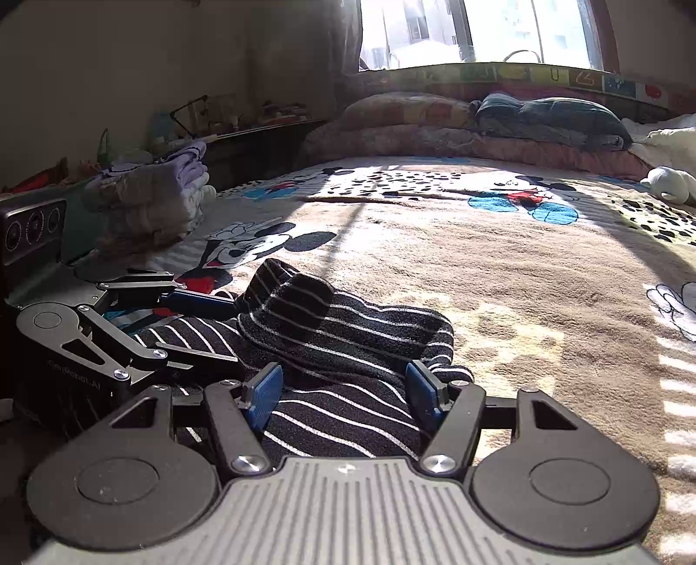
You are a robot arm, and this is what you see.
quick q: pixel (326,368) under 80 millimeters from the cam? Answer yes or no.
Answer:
No.
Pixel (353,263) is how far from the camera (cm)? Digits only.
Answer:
31.5
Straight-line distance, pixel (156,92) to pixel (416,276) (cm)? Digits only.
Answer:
191.5
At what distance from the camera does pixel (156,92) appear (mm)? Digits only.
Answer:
1352
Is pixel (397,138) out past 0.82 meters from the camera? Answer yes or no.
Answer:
Yes.
